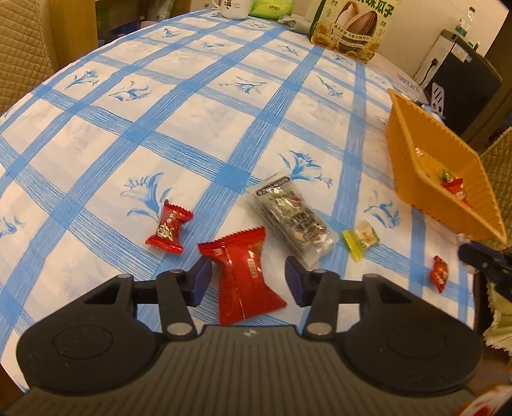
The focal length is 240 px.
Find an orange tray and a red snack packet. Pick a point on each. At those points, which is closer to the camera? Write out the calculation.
Orange tray: at (431, 138), depth ≈ 34.3 cm
Red snack packet: at (244, 293), depth ≈ 15.0 cm
Comparison: 15.0 < 34.3
Closer to the camera: red snack packet
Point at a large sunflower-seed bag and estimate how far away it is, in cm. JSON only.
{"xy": [352, 28], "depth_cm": 45.9}
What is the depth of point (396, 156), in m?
0.29
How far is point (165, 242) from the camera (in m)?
0.17
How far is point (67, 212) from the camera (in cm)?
17.5
